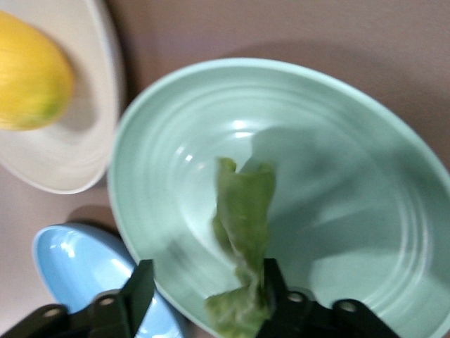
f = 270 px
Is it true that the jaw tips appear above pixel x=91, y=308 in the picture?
Yes.
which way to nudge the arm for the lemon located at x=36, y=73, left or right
Aligning the TCP with the lemon located at x=36, y=73 requires a shift to the left.
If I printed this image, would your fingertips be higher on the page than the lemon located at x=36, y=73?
No.
